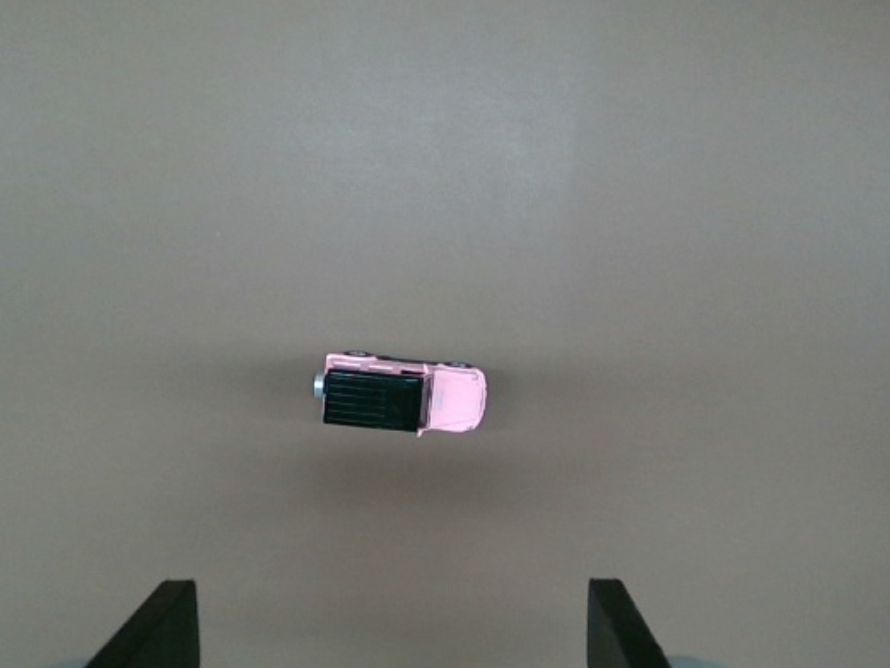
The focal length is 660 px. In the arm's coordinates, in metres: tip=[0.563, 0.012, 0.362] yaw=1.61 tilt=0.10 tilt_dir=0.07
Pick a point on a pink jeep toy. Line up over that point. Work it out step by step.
Pink jeep toy: at (368, 390)
Spot straight below the gripper: (421, 333)
Gap right in the image: about -0.038 m
Gap up in the image: about -0.032 m
Image right, in the arm's axes = (cos(yaw), sin(yaw)) = (cos(1.61), sin(1.61)) = (-0.039, 0.999)
Image up, in the arm's axes = (-sin(yaw), cos(yaw)) = (-0.999, -0.039)
Move = gap right * image right + gap up * image up = -0.038 * (-0.039, 0.999) + (-0.032) * (-0.999, -0.039) = (0.033, -0.037) m
Target = tip + move = (0.563, 0.012) + (0.033, -0.037) = (0.596, -0.025) m
Length of the move = sqrt(0.033^2 + (-0.037)^2) = 0.050 m
Lined up to begin with (within 0.02 m)? 0.050 >= 0.02, so no
